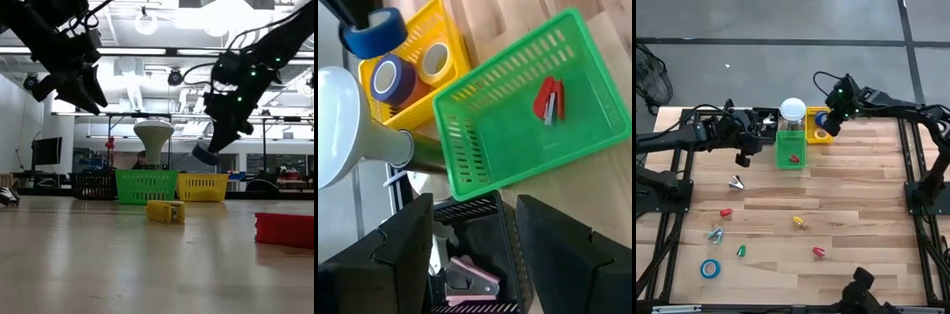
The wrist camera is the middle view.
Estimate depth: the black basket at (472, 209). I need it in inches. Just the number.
11.4
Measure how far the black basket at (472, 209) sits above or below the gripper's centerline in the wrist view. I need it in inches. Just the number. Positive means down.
+3.6
